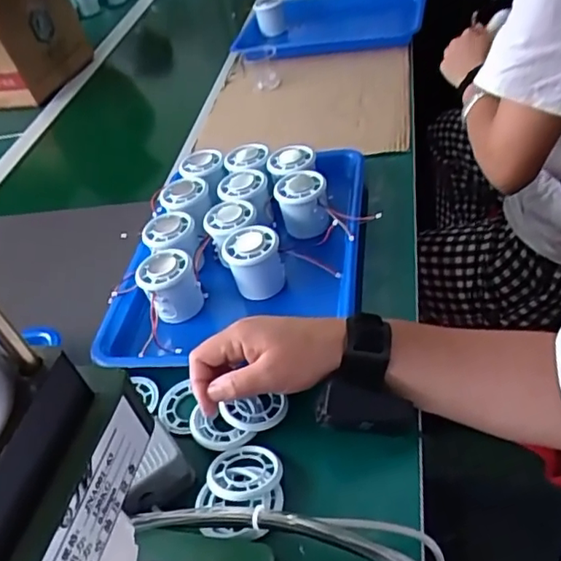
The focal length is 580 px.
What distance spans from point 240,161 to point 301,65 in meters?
0.44

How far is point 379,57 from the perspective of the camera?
1049mm

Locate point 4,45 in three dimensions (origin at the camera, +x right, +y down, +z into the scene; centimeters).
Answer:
(-50.1, -42.7, 106.1)

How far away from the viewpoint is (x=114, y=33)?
1.74 m

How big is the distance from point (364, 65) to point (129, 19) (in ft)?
3.47

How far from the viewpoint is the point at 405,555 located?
388 mm

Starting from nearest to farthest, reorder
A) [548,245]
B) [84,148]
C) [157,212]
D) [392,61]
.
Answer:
1. [157,212]
2. [548,245]
3. [392,61]
4. [84,148]

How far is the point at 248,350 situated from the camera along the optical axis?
17.54 inches

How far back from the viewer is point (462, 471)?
0.72 m

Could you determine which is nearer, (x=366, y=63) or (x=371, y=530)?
(x=371, y=530)

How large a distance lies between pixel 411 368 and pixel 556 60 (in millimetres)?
387

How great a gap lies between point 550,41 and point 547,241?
0.31m

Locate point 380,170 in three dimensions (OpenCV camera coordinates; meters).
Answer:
(0.134, -0.146, 0.779)

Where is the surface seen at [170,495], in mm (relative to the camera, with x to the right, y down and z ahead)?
(-86, 168, 456)

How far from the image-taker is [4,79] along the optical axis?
44.15 inches

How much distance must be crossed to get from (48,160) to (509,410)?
1.07 m

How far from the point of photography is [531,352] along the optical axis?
456 mm

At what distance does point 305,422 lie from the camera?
48.5 cm

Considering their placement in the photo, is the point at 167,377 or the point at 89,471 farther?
the point at 167,377

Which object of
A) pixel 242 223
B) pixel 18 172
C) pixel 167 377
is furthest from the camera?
pixel 18 172

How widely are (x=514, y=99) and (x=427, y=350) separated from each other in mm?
349

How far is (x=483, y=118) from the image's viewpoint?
0.80 meters
